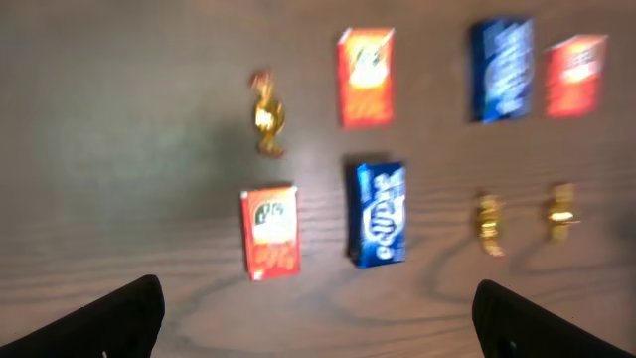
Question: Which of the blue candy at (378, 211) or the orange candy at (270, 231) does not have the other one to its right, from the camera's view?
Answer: the blue candy

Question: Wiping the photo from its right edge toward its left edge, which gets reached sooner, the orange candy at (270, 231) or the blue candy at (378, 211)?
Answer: the blue candy

